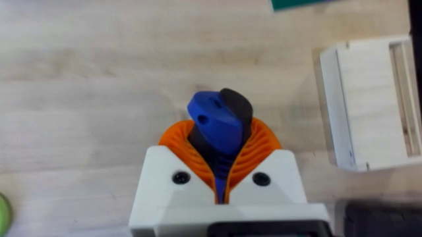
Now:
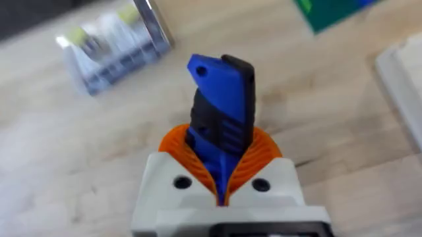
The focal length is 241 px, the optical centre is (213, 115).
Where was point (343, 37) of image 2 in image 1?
[299, 24]
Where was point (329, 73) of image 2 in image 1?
[276, 55]
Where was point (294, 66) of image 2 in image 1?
[246, 38]
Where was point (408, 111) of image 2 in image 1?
[333, 110]
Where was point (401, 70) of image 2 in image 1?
[339, 69]
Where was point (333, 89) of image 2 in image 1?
[275, 72]
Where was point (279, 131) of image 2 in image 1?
hidden
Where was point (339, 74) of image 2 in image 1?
[285, 59]
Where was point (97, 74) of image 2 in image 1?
out of view
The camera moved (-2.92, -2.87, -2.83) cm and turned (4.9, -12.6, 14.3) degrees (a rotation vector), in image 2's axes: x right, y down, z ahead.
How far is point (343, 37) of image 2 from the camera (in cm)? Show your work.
Same point in image 1: (299, 24)
Lens distortion: small
With the camera's turn undone = (299, 24) rotated by (-4.9, 12.6, -14.3) degrees = (335, 13)
Parallax in y = 13 - 37 = -24 px
Pixels from centre = 13 - 115 = -102 px
Depth = (focal length * move down - pixels from centre * move ahead) / parallax = (241 * (-2.87) - (-102) * (-2.83)) / (-24) = (-691.67 - 288.66) / (-24) = -980.33 / (-24) = 40.8 cm
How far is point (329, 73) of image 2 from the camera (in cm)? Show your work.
Same point in image 1: (276, 55)
Lens distortion: small
With the camera's turn undone = (276, 55) rotated by (-4.9, 12.6, -14.3) degrees = (319, 51)
Parallax in y = 51 - 73 = -22 px
Pixels from centre = 51 - 115 = -64 px
Depth = (focal length * move down - pixels from centre * move ahead) / parallax = (241 * (-2.87) - (-64) * (-2.83)) / (-22) = (-691.67 - 181.12) / (-22) = -872.79 / (-22) = 39.7 cm
